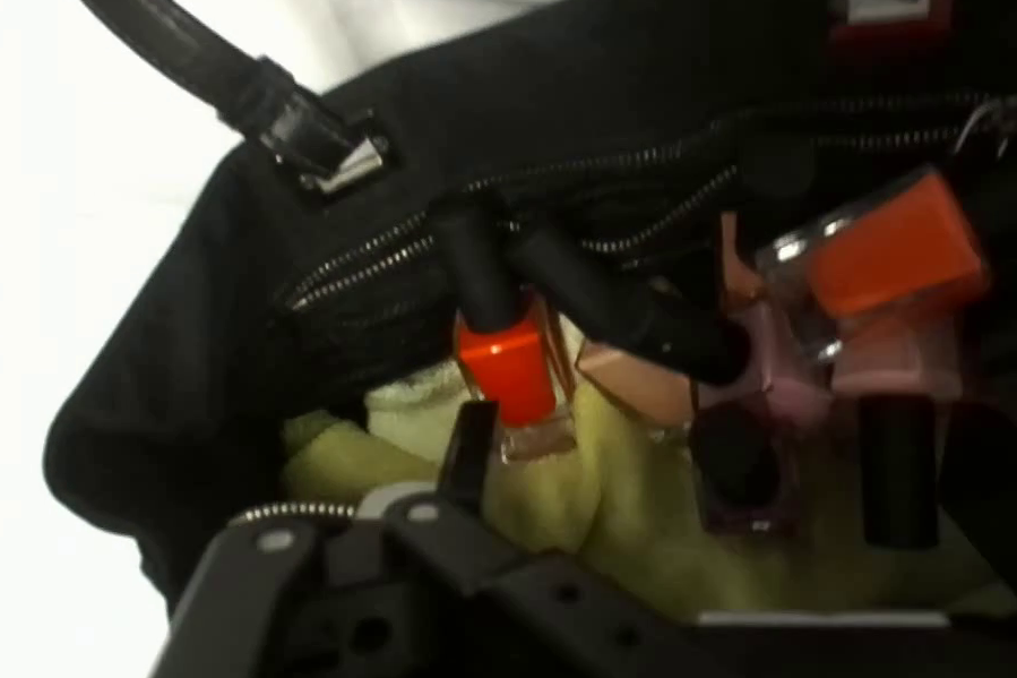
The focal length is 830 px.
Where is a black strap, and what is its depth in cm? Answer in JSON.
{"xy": [260, 102], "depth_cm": 17.6}
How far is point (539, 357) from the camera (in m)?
0.220
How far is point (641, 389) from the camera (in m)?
0.225
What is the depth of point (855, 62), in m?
0.186
